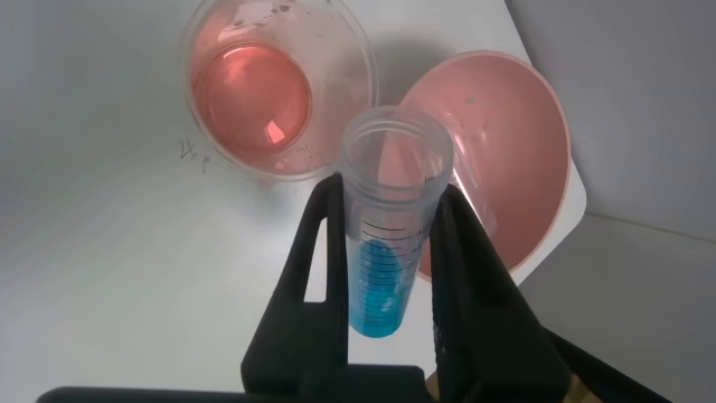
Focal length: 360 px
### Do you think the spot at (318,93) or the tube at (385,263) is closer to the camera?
The tube at (385,263).

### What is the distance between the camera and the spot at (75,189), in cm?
21.4cm.

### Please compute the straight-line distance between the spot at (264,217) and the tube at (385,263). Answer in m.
0.155m.

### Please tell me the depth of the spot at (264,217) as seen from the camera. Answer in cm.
25.9cm.

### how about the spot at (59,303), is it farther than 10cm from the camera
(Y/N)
Y.

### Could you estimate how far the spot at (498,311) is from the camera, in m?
0.076m.

